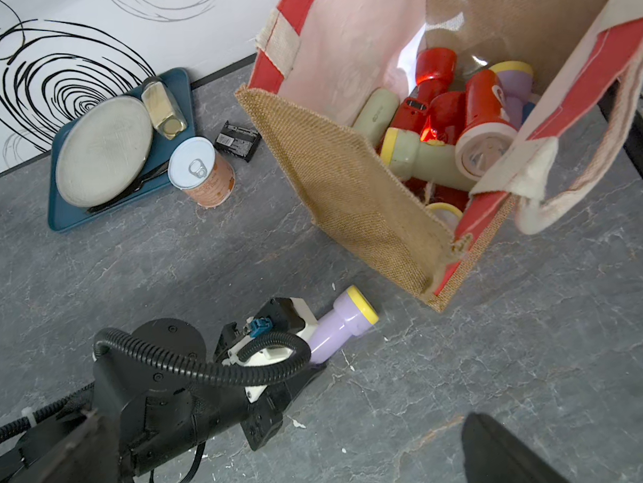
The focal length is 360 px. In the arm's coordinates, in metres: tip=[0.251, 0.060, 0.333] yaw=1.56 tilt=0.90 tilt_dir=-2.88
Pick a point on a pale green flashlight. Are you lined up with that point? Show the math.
Pale green flashlight: at (422, 156)
Going straight down, the gripper lands at: (392, 400)
Error right in the image ≈ 0.056 m
Error up in the image ≈ 0.200 m
Image right, in the arm's axes = (cos(yaw), sin(yaw)) = (cos(1.56), sin(1.56)) = (0.011, 1.000)
Image up, in the arm's axes = (-sin(yaw), cos(yaw)) = (-1.000, 0.011)
Move = error right * image right + error up * image up = 0.056 * (0.011, 1.000) + 0.200 * (-1.000, 0.011) = (-0.199, 0.058) m
Target = tip + move = (0.251, 0.060) + (-0.199, 0.058) = (0.052, 0.118) m
Distance to move = sqrt((-0.199)^2 + 0.058^2) = 0.207 m
Lined up (within 0.02 m)? 0.207 >= 0.02, so no
